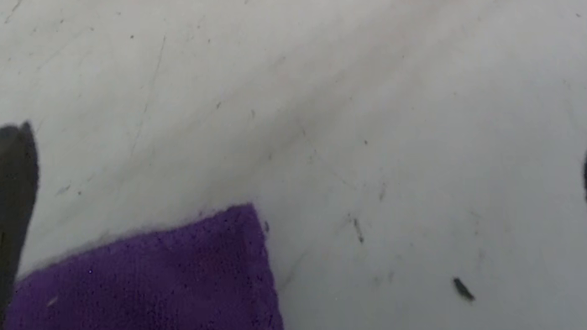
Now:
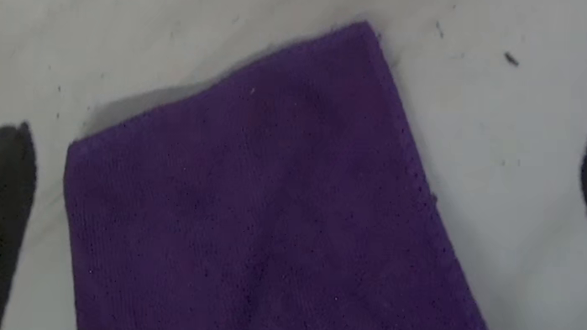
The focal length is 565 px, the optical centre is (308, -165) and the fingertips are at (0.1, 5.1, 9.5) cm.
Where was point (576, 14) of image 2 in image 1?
[558, 224]
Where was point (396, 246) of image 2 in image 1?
out of view
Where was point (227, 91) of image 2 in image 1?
[15, 303]
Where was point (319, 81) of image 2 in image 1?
[162, 296]
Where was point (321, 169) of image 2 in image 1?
out of view
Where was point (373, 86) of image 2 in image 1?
[245, 312]
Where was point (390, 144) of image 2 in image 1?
out of view
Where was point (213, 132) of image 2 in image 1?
out of view
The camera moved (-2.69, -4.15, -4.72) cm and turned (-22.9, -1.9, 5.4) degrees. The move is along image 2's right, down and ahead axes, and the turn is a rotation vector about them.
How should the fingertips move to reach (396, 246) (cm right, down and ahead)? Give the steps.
In image 1: out of view, so can't triangulate
Depth: about 18.6 cm
Right of the camera: about 2.9 cm
Down from the camera: about 12.6 cm
Offset = (right, down, depth) - fingertips = (2.9, 12.6, 18.6) - (0.1, 5.1, 9.5) = (2.8, 7.5, 9.1) cm
Would the fingertips close on that exact spot? no
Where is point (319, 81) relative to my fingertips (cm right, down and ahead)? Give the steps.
In image 1: (162, 296)
Lens distortion: small
Without the rotation = (162, 296) rotated by (22.9, 1.9, -5.4) degrees = (234, 7)
Disparity in x = 234 - 319 = -85 px
Pixels from centre = 234 - 308 = -74 px
Depth = (focal length * move right - pixels from centre * move ahead) / disparity = (565 * (-2.69) - (-74) * (-4.72)) / (-85) = (-1519.85 - 349.28) / (-85) = -1869.13 / (-85) = 22.0 cm
Right of the camera: about 0.4 cm
Down from the camera: about 9.0 cm
Offset = (right, down, depth) - fingertips = (0.4, 9.0, 22.0) - (0.1, 5.1, 9.5) = (0.3, 3.9, 12.5) cm
Would the fingertips close on that exact spot? no
